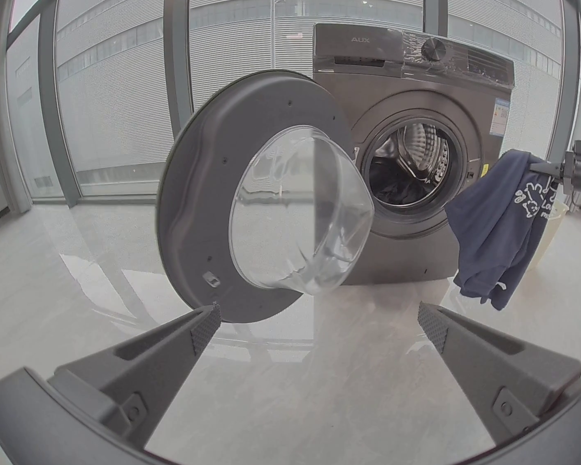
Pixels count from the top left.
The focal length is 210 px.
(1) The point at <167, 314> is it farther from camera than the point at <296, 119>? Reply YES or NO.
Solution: YES
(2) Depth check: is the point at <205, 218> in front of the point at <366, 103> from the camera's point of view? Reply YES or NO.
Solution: YES
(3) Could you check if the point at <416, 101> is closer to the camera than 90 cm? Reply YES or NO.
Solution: YES
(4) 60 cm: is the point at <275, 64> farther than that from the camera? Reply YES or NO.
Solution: YES
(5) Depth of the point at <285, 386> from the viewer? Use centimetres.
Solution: 53.5 cm
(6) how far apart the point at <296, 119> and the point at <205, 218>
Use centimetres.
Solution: 19.1 cm
